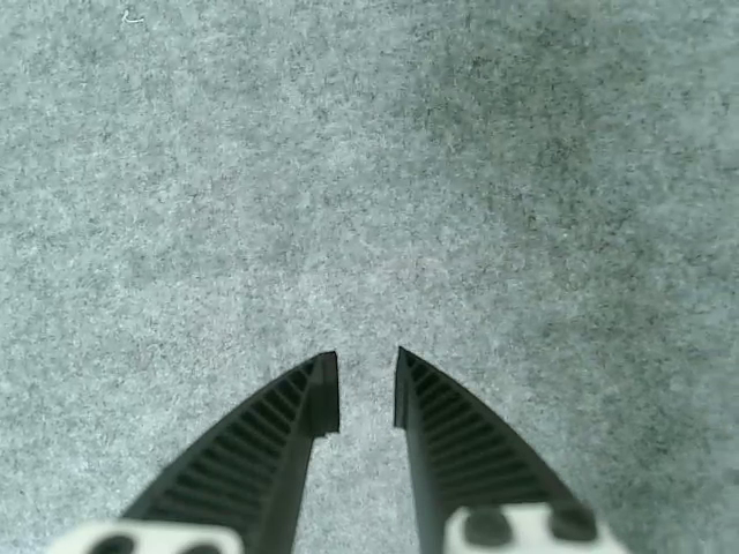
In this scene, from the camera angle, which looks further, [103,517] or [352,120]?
[103,517]

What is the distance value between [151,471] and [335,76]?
216 mm

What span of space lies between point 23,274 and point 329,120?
0.169 m

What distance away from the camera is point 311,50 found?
0.232 metres

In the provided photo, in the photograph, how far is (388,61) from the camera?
0.230 metres

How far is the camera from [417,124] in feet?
0.765

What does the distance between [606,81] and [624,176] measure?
0.041 m

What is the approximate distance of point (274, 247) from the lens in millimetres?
245

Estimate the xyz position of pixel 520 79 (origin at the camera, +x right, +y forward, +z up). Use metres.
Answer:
(0.066, 0.227, 0.086)

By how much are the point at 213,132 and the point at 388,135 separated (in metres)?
0.080

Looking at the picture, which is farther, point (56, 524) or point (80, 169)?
point (56, 524)

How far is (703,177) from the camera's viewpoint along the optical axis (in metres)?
0.226

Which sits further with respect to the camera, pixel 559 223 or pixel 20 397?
pixel 20 397

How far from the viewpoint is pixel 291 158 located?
239 millimetres

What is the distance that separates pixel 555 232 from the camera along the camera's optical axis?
0.769ft

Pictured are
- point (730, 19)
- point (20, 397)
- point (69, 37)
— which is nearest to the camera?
point (730, 19)

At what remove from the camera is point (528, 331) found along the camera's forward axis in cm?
24.3

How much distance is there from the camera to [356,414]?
0.255 metres

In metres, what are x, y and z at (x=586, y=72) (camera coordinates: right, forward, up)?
(0.094, 0.225, 0.088)

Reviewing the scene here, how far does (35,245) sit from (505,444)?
0.835 ft

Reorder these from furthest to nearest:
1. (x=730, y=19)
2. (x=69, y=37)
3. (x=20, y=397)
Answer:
(x=20, y=397) → (x=69, y=37) → (x=730, y=19)

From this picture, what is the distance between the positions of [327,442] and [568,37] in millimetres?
215

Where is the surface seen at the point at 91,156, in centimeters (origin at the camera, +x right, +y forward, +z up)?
(-13.0, 24.8, 5.8)
